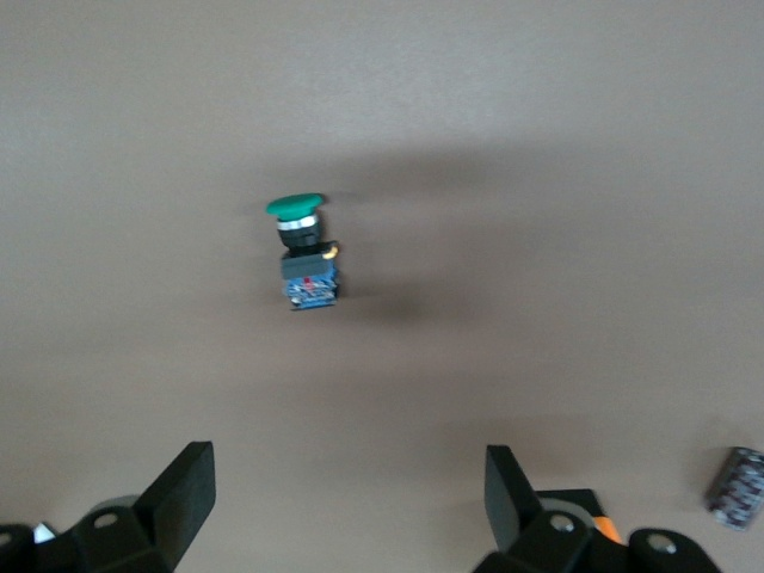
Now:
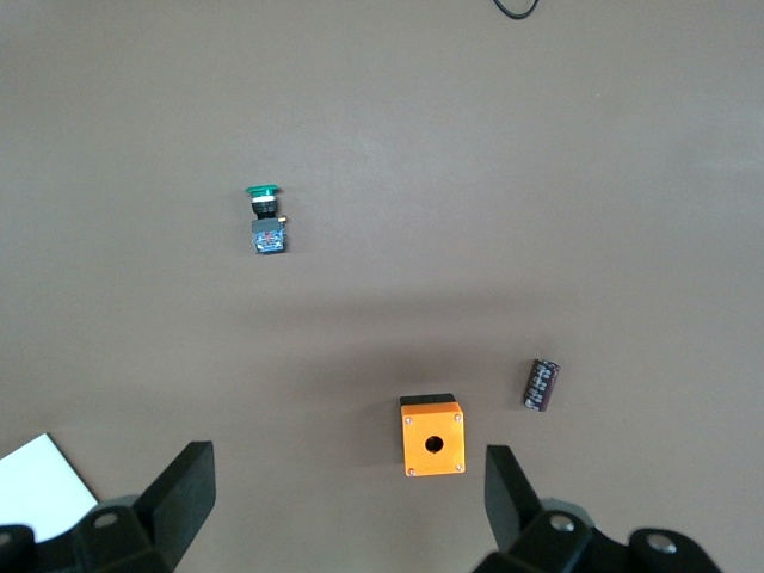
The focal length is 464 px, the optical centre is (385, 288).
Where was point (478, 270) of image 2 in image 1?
[655, 319]
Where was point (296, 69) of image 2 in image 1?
out of view
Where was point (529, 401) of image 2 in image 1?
[721, 514]
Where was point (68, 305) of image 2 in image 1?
[36, 371]
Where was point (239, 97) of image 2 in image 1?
[242, 35]
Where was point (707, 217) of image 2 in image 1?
out of view
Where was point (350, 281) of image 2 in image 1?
[442, 337]
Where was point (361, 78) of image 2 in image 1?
out of view
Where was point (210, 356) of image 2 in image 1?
[239, 437]
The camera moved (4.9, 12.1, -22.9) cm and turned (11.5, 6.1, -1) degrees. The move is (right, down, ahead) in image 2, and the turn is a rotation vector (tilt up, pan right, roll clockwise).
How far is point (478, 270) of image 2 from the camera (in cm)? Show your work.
Same point in image 1: (655, 319)
Lens distortion: small
With the camera's turn undone = (655, 319) rotated by (-11.5, -6.1, 1) degrees = (599, 415)
Disparity in y = 415 - 270 = 145 px
Pixels from centre = 415 - 288 = 127 px
Depth = (focal length × move down - pixels from centre × move ahead) / disparity = (464 × 12.1 - 127 × (-22.9)) / 145 = (5614.4 - (-2908.3)) / 145 = 8522.7 / 145 = 58.8 cm
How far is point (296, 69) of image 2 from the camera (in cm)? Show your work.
Same point in image 1: out of view, so can't triangulate
Depth by eye ≈ 54.3 cm
